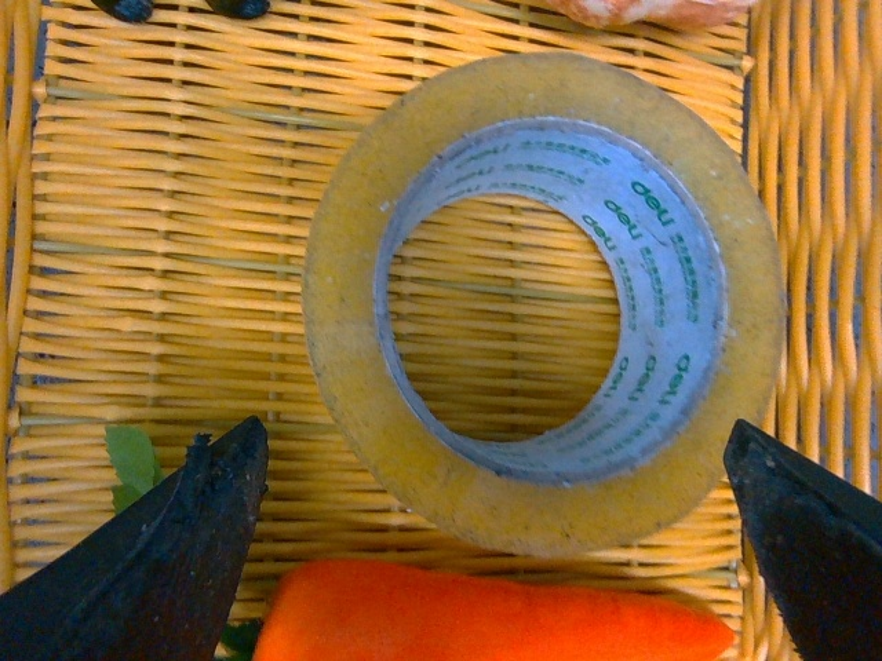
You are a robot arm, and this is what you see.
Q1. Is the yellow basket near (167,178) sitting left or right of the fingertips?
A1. left

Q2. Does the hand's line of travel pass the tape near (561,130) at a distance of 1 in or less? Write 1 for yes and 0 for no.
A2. 0

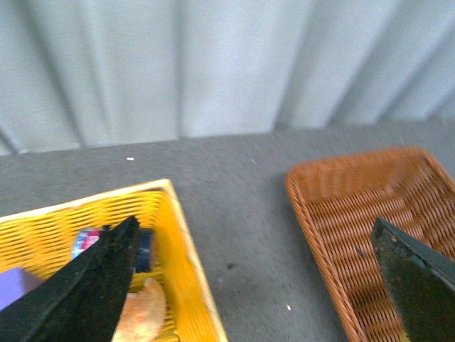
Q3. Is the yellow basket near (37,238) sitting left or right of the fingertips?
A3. left

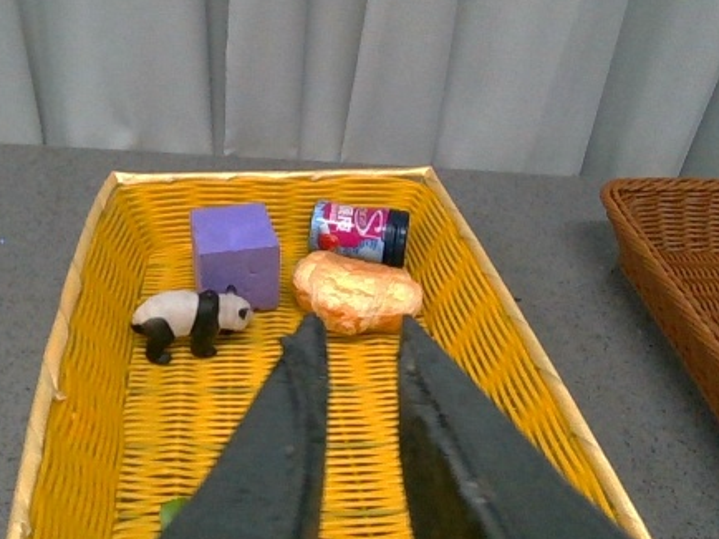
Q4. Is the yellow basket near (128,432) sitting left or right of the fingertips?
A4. left

